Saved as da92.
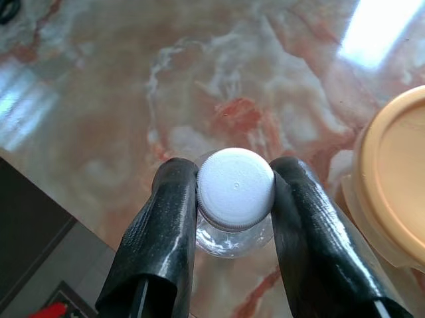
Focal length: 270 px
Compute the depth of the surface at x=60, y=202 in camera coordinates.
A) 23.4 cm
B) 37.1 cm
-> A) 23.4 cm
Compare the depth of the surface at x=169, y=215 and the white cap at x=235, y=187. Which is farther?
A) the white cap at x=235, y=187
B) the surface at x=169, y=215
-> A) the white cap at x=235, y=187
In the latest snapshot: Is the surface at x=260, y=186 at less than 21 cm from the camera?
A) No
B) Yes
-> B) Yes
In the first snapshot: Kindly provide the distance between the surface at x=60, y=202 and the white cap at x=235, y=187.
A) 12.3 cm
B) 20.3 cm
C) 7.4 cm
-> B) 20.3 cm
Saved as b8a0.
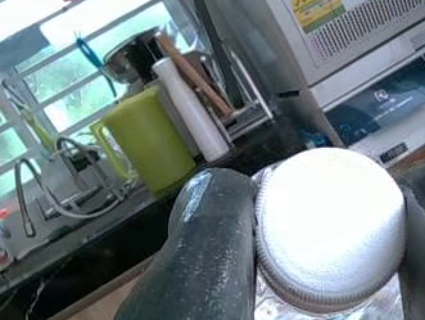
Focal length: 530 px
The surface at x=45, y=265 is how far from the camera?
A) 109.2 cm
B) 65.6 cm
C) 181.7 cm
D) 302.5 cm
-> A) 109.2 cm
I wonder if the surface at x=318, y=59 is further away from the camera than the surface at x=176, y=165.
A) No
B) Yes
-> A) No
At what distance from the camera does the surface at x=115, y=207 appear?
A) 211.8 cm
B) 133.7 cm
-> B) 133.7 cm
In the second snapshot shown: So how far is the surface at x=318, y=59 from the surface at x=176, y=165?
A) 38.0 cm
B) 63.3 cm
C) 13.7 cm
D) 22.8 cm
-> A) 38.0 cm
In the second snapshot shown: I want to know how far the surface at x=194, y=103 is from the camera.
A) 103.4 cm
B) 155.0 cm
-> A) 103.4 cm
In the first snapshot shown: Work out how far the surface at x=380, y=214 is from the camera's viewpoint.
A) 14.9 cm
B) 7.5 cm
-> A) 14.9 cm
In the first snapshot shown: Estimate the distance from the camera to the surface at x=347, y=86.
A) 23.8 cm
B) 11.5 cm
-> A) 23.8 cm
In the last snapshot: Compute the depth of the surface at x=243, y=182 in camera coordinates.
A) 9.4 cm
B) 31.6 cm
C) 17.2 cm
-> A) 9.4 cm
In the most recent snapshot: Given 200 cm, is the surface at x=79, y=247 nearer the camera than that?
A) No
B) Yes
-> B) Yes
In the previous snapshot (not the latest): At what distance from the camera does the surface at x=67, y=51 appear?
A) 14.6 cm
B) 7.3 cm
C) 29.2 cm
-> C) 29.2 cm
